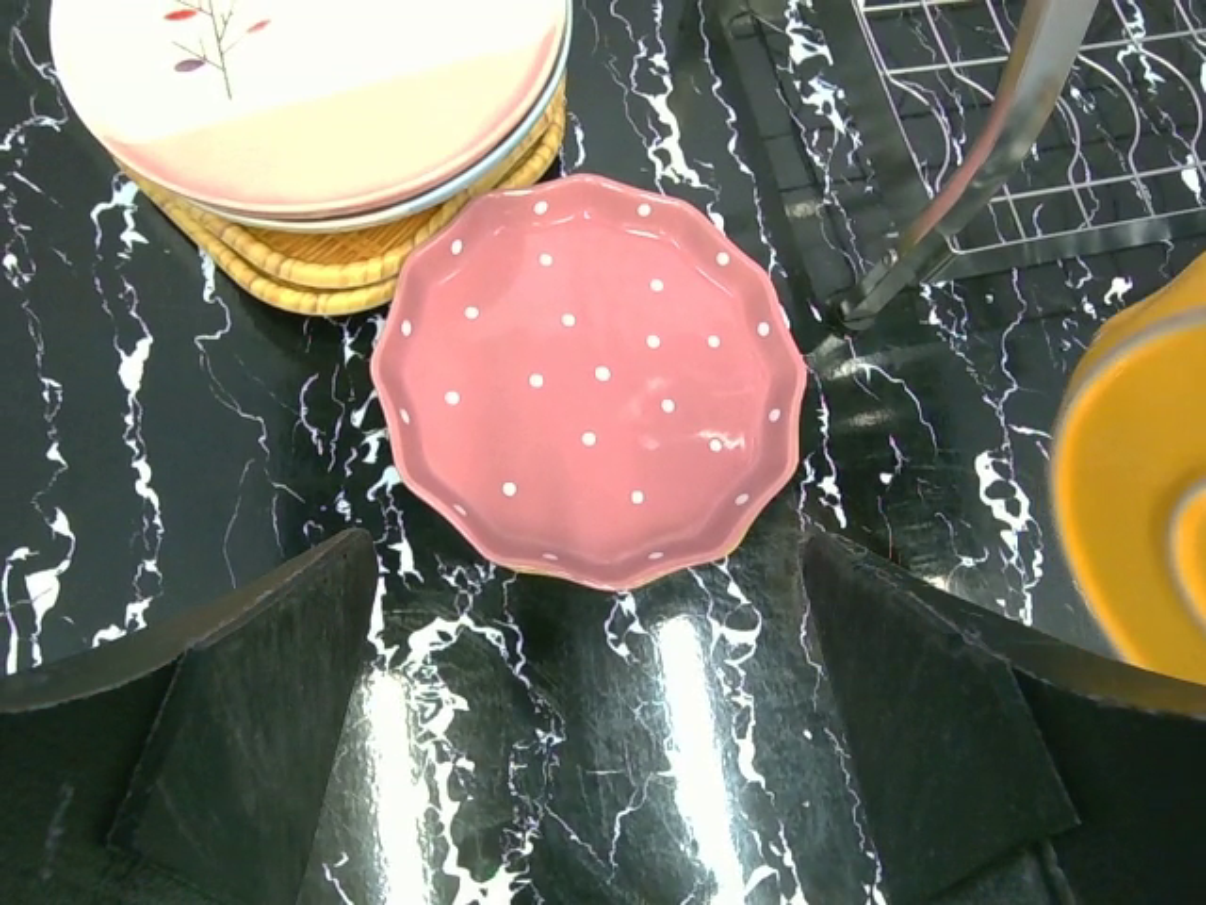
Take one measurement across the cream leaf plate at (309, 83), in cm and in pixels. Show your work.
True size ≈ 18.0 cm
Edges: (80, 116), (539, 116)
Apparent size = 539 − 80 = 459 px
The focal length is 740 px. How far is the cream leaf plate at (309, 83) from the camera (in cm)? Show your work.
Depth = focal length × true size / apparent size = 740 × 18.0 / 459 = 29.0 cm
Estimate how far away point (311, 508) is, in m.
0.344
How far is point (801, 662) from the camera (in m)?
0.349
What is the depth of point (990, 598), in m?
0.365
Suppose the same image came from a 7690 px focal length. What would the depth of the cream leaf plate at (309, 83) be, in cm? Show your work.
Depth = focal length × true size / apparent size = 7690 × 18.0 / 459 = 301.6 cm
